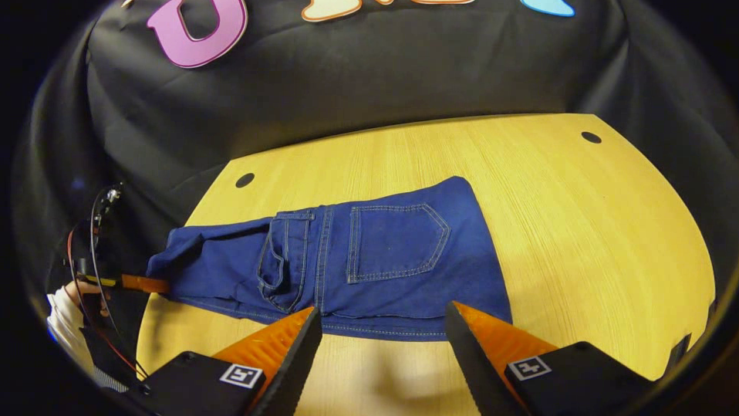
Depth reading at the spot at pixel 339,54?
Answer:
roughly 41.4 cm
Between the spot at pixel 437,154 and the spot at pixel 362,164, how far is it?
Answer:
roughly 15.3 cm
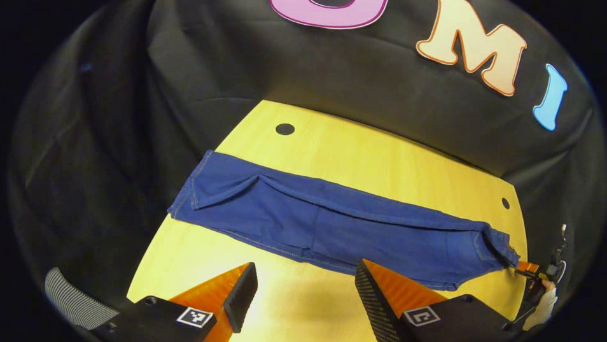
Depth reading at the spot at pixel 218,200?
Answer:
roughly 16.4 cm
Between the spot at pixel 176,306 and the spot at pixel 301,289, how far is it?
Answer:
roughly 9.7 cm
